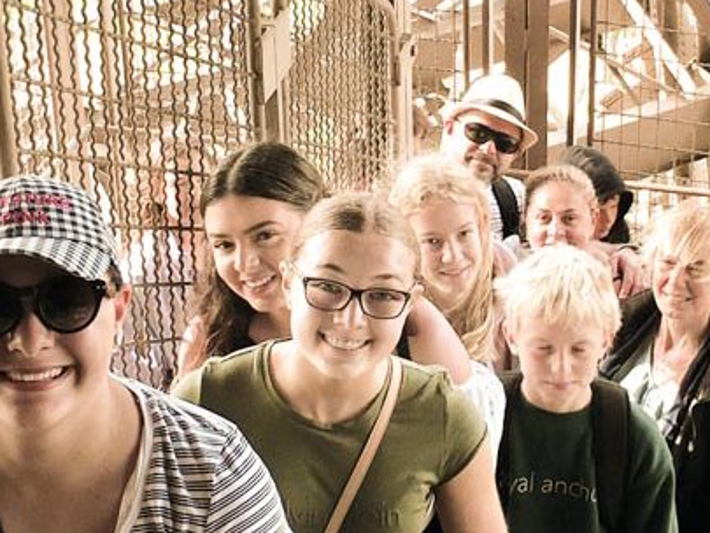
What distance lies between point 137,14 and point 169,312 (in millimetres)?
762

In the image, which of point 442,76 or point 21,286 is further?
point 442,76

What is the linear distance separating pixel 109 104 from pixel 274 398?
3.09 ft

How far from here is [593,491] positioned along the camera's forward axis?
6.97ft

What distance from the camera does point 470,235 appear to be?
2.40m

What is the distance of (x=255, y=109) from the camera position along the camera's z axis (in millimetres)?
2872

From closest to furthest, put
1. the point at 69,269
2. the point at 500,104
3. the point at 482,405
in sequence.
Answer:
the point at 69,269
the point at 482,405
the point at 500,104

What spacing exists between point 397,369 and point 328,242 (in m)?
0.25

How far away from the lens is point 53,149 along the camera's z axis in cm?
230

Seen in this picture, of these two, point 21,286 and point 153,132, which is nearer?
point 21,286

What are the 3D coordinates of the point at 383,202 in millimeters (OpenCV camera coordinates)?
(52, -110, 1764)

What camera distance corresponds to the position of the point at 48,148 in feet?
7.27

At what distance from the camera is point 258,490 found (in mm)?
1360

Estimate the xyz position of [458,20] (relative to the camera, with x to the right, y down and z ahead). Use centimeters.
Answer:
(74, -174, 718)

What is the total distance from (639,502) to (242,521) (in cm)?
111

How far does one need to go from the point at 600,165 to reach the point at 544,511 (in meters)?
1.72

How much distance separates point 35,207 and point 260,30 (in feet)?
5.58

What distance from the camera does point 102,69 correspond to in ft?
7.67

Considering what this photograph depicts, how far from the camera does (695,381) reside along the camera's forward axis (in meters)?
2.43

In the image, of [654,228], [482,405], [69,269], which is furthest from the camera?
[654,228]

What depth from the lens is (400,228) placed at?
5.75 ft

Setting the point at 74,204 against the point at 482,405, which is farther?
the point at 482,405

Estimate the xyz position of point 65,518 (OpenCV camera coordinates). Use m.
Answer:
(-0.36, 0.32, 1.30)
